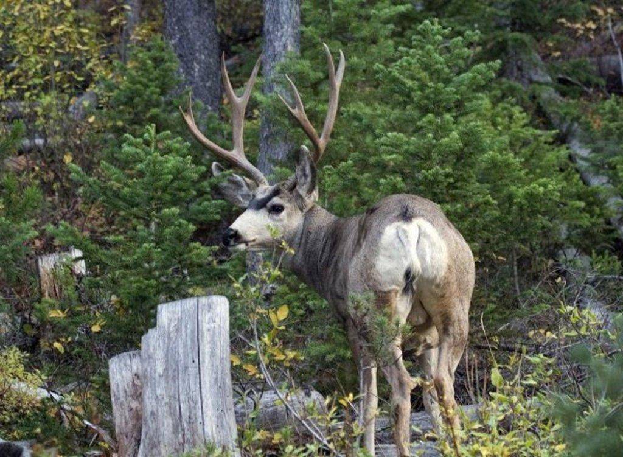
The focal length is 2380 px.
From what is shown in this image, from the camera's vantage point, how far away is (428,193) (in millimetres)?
20141

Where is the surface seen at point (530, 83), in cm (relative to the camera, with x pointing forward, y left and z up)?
(3186, -294, 194)

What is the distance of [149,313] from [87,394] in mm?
928

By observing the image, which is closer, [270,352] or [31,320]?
[270,352]

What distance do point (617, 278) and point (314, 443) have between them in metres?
8.83

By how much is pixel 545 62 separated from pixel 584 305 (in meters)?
13.2

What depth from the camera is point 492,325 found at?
2008 centimetres

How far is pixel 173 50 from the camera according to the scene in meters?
30.8

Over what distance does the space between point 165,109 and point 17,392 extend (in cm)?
894

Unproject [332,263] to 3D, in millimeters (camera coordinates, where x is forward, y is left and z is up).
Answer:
(17969, -159, -267)

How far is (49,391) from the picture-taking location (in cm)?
1750

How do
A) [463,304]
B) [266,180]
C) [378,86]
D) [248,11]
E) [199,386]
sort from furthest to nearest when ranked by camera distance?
[248,11]
[378,86]
[266,180]
[463,304]
[199,386]

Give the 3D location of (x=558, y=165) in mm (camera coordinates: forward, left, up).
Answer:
(26422, -2748, 696)

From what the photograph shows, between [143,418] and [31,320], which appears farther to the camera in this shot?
[31,320]

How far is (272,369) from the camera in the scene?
768 inches

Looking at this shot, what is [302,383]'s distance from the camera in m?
19.2

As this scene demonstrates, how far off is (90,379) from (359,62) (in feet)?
21.5

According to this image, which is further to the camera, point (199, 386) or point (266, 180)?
point (266, 180)

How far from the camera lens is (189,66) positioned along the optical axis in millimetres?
31391

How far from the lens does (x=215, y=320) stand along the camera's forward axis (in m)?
14.2

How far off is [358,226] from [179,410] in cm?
369

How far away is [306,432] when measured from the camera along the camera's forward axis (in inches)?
651

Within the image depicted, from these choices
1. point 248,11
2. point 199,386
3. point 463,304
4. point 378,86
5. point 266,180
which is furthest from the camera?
point 248,11
